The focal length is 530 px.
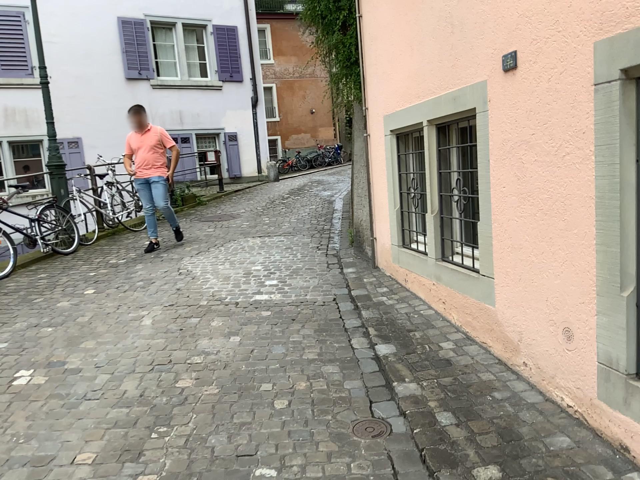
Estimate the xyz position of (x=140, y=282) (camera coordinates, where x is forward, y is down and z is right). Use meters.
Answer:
(4.93, 0.39, -1.62)

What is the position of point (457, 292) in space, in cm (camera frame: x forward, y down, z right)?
(326, 32, 88)

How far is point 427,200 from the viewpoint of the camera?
3621 mm

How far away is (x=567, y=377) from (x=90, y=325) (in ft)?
10.4

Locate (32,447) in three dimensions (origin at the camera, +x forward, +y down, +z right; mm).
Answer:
(2396, 936, -1273)

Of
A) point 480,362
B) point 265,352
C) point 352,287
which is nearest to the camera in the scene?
point 480,362

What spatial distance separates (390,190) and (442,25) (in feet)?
4.97

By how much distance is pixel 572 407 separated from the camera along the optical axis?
2.32m

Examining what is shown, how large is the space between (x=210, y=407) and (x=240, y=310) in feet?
4.54

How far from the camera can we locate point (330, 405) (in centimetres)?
267

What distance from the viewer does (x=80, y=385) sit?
9.75 ft

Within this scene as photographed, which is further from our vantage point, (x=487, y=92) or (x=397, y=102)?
(x=397, y=102)

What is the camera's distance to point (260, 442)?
238 cm

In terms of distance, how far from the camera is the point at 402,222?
4.22 meters

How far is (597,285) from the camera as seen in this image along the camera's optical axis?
2055mm

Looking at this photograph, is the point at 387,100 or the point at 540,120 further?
the point at 387,100

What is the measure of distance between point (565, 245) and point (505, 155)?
574 millimetres

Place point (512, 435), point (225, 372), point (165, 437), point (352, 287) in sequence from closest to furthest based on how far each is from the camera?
point (512, 435)
point (165, 437)
point (225, 372)
point (352, 287)

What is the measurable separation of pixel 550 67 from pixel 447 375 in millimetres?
1561

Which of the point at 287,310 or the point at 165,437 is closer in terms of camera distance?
the point at 165,437

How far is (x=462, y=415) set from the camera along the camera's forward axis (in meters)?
2.41

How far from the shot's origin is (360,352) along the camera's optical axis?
3.19 m

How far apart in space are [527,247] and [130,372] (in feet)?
7.52
